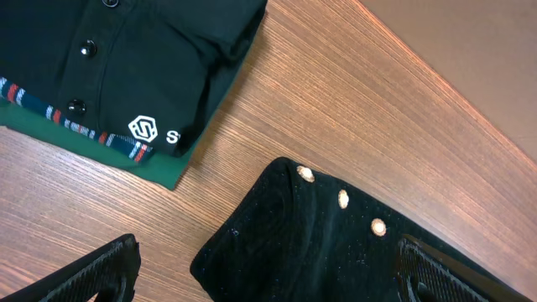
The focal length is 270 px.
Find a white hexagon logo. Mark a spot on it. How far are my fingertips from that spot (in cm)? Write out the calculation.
Where the fingertips would meet: pixel (266, 247), depth ≈ 9.5 cm
White hexagon logo: pixel (143, 126), depth ≈ 21.6 cm
Ahead = object depth - fingertip depth = 21.6 - 9.5 = 12.1 cm
Right of the fingertips ≈ -10.0 cm
Down from the fingertips ≈ -5.4 cm
Total distance = √(ahead² + right² + down²) = √(12.1² + (-10.0)² + (-5.4)²) = 16.6 cm
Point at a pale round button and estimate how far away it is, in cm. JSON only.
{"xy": [377, 223], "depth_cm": 37.0}
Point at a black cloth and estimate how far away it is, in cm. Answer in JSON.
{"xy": [157, 70], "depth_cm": 21.7}
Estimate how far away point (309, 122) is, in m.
0.366
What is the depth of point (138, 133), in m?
0.219
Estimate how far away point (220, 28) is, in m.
0.242
